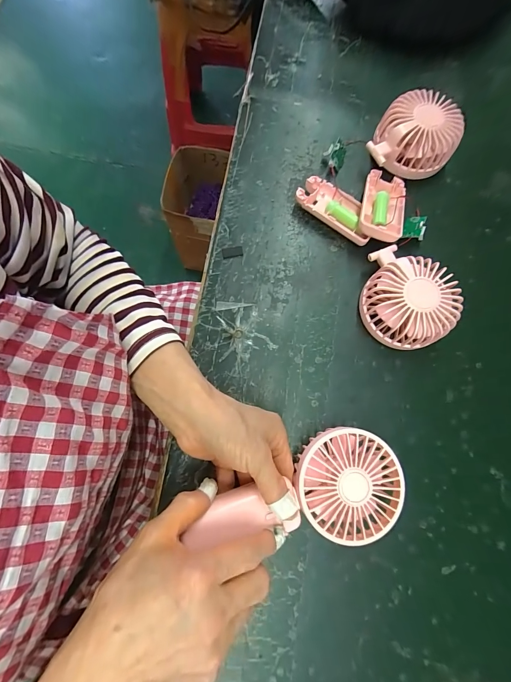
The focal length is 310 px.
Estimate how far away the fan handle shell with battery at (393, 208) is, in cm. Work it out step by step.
Opposite edges: (380, 170), (368, 237)
True size ≈ 7.4 cm
Apparent size = √((380 - 368)² + (237 - 170)²) = 68 px
Distance = focal length × true size / apparent size = 310 × 7.4 / 68 = 33.7 cm
